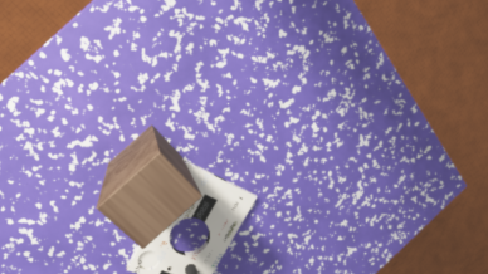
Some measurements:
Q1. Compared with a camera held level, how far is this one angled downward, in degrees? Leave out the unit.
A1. 71

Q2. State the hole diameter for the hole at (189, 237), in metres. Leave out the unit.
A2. 0.049

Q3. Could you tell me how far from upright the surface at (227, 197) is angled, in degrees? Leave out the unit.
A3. 90

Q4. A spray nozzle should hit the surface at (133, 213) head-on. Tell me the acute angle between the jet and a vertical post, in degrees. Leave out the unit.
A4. 0

